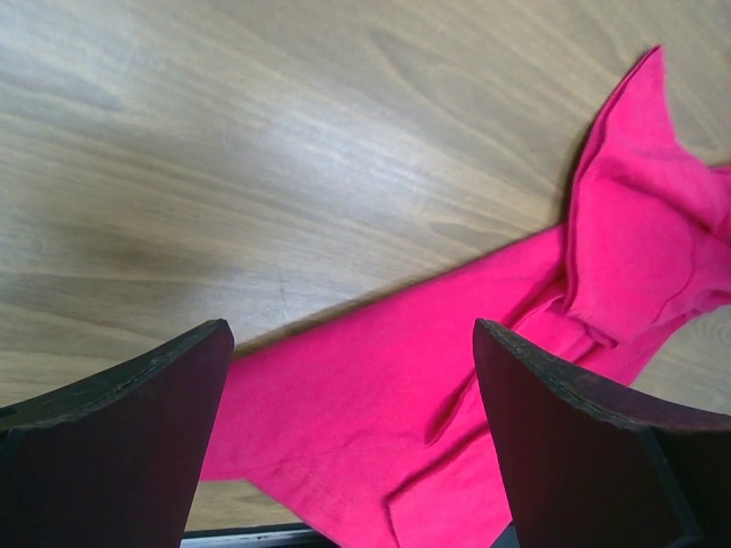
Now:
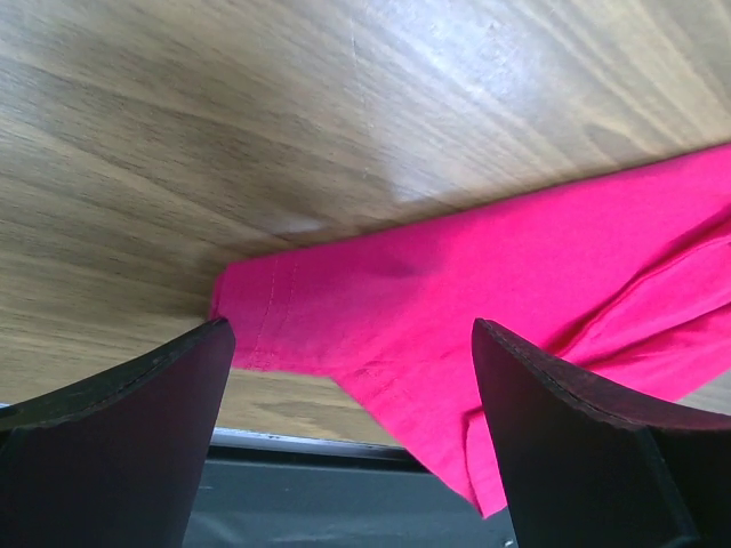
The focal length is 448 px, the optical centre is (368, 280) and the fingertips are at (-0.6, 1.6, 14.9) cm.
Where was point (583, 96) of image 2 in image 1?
[420, 206]
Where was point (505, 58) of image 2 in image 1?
[356, 196]
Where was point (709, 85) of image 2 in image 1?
[503, 180]
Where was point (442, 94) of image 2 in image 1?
[322, 228]
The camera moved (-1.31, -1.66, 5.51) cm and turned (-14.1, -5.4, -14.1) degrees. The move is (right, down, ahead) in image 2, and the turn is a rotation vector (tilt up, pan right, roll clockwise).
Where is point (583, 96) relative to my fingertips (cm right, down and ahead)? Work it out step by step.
In image 1: (420, 206)
Lens distortion: small
With the camera's turn undone = (420, 206) rotated by (14.1, 5.4, 14.1) degrees = (501, 106)
Shift in x = 501 - 583 = -82 px
Pixels from centre = 501 - 368 = 133 px
Depth = (focal length · move right - pixels from centre · move ahead) / shift = (448 · (-1.31) - 133 · 5.51) / (-82) = (-586.88 - 732.83) / (-82) = -1319.71 / (-82) = 16.1 cm
Right of the camera = (x - centre x) · depth / focal length = (583 - 368) · 16.1 / 448 = 7.7 cm
Down from the camera = (y - centre y) · depth / focal length = (96 - 280) · 16.1 / 448 = -6.6 cm
Offset = (right, down, depth) - fingertips = (7.7, -6.6, 16.1) - (-0.6, 1.6, 14.9) = (8.3, -8.2, 1.2) cm
Between the fingers? no
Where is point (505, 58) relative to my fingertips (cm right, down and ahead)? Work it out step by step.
In image 1: (356, 196)
Lens distortion: small
With the camera's turn undone = (356, 196) rotated by (14.1, 5.4, 14.1) degrees = (436, 79)
Shift in x = 436 - 505 = -69 px
Pixels from centre = 436 - 368 = 68 px
Depth = (focal length · move right - pixels from centre · move ahead) / shift = (448 · (-1.31) - 68 · 5.51) / (-69) = (-586.88 - 374.68) / (-69) = -961.56 / (-69) = 13.9 cm
Right of the camera = (x - centre x) · depth / focal length = (505 - 368) · 13.9 / 448 = 4.3 cm
Down from the camera = (y - centre y) · depth / focal length = (58 - 280) · 13.9 / 448 = -6.9 cm
Offset = (right, down, depth) - fingertips = (4.3, -6.9, 13.9) - (-0.6, 1.6, 14.9) = (4.9, -8.5, -1.0) cm
Between the fingers? no
